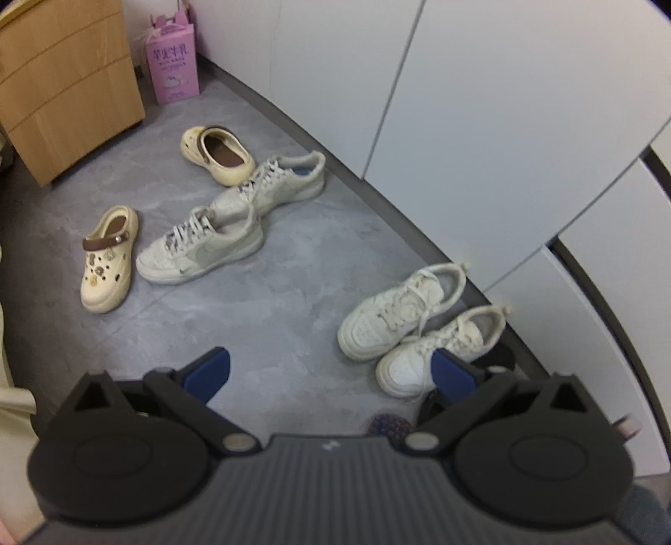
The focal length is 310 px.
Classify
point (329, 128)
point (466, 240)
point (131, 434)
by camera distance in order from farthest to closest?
point (329, 128) → point (466, 240) → point (131, 434)

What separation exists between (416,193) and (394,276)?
0.19 m

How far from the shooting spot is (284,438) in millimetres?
62

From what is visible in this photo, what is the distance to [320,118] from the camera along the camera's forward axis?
0.64 metres

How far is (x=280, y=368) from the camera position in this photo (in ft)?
1.81

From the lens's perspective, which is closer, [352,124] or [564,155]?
[564,155]

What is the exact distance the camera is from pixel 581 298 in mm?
393

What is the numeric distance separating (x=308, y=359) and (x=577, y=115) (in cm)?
58.0

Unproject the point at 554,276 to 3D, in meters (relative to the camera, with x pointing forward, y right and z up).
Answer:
(0.421, 0.361, 0.007)

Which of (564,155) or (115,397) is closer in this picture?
(115,397)

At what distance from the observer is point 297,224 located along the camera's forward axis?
68.8cm

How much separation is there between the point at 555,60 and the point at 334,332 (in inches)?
22.79

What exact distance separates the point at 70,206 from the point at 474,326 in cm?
103.4

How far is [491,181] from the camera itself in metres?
0.42

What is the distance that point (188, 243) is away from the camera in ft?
1.76

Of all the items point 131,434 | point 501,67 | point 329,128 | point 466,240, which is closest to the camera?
point 131,434

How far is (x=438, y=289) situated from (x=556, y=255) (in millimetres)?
220

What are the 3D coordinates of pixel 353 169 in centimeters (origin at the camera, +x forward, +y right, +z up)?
(66.7, 4.3, 24.6)

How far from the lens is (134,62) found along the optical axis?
83.0 centimetres

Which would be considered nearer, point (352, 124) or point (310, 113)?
point (352, 124)

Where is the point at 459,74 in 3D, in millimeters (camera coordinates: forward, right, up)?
(347, 178, 291)

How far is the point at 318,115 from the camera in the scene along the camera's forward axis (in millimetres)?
638

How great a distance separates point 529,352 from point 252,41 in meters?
1.00
